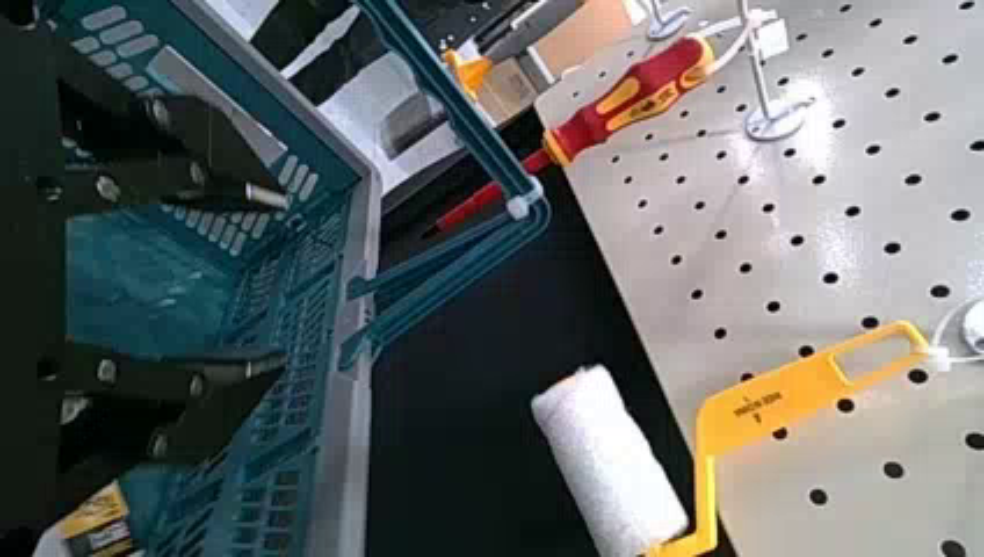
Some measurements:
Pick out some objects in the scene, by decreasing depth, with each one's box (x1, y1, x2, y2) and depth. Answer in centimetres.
- teal plastic basket: [42, 0, 548, 557]; 34.4 cm
- metal pegboard hook: [738, 0, 812, 142]; 31.3 cm
- white perforated pegboard: [536, 0, 984, 557]; 28.4 cm
- red yellow screwdriver: [425, 35, 715, 237]; 27.0 cm
- yellow paint roller: [538, 320, 933, 557]; 21.5 cm

